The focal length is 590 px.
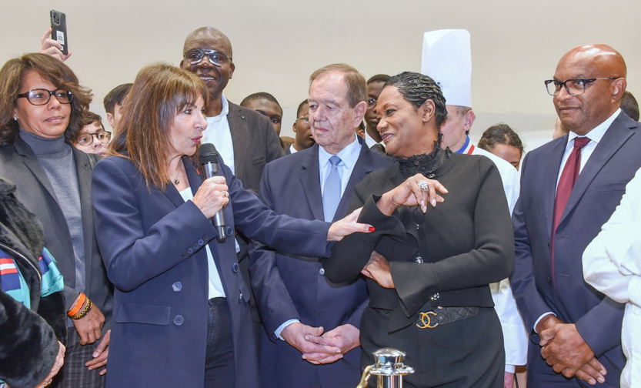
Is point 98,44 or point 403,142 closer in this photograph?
point 403,142

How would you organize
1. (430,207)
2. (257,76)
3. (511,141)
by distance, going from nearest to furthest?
(430,207), (511,141), (257,76)

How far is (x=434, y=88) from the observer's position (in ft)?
7.52

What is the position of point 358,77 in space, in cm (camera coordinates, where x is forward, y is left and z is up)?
(292, -19, 58)

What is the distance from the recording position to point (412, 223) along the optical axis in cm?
204

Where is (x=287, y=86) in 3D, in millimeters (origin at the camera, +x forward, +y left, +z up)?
(6266, 354, 1149)

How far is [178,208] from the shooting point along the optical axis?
197cm

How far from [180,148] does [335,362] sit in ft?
3.60

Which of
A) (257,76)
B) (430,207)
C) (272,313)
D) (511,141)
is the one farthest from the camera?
(257,76)

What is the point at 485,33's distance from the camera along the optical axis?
634 cm

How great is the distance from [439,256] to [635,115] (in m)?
2.33

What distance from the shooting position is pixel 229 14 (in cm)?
611

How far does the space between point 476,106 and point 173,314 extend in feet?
16.9

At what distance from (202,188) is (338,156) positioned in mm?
940

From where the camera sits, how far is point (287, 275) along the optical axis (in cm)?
261

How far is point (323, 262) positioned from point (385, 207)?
546mm

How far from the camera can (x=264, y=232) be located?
7.64 ft

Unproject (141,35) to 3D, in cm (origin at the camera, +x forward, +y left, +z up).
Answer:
(601, 183, 162)

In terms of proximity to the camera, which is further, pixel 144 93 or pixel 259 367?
pixel 259 367

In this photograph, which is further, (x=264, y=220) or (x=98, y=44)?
(x=98, y=44)

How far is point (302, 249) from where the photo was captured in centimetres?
225

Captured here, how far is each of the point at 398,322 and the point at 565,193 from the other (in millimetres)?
1066

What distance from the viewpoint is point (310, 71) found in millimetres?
6273
